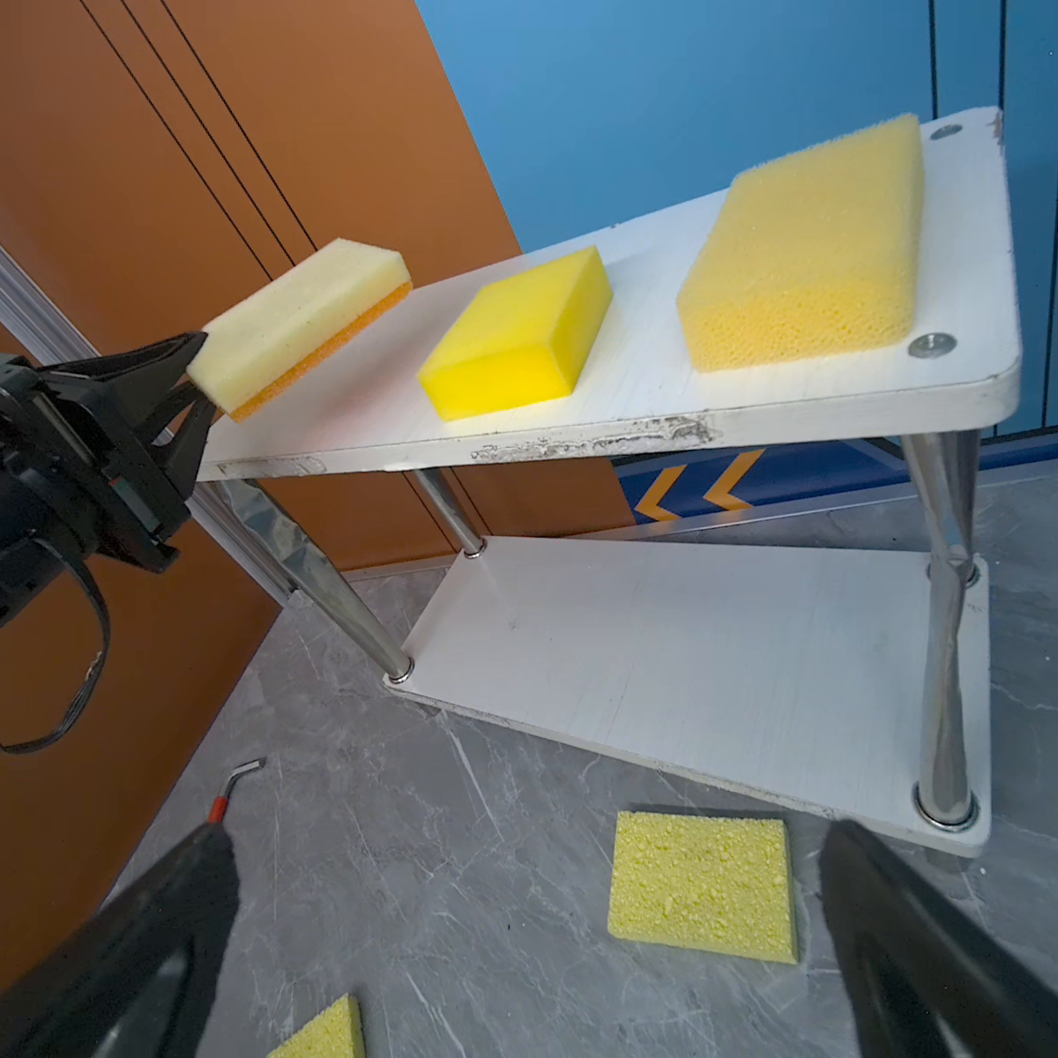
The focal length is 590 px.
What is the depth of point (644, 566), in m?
0.576
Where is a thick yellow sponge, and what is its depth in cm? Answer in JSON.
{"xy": [801, 280], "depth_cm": 18.6}
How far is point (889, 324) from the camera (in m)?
0.181
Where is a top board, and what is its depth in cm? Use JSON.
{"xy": [354, 416], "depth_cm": 35.3}
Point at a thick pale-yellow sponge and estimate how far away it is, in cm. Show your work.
Position in the image: (331, 295)
Edges: (200, 388), (396, 252)
Apparent size = √((396 - 200)² + (388 - 252)²) = 239 px
Real size ≈ 12.4 cm
Distance = focal length · real size / apparent size = 590 · 12.4 / 239 = 30.6 cm
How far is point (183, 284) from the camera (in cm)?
68.0
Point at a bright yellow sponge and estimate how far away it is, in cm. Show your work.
Position in the image: (507, 358)
Edges: (419, 379), (605, 311)
Apparent size = √((605 - 419)² + (379 - 311)²) = 198 px
Real size ≈ 9.3 cm
Distance = focal length · real size / apparent size = 590 · 9.3 / 198 = 27.7 cm
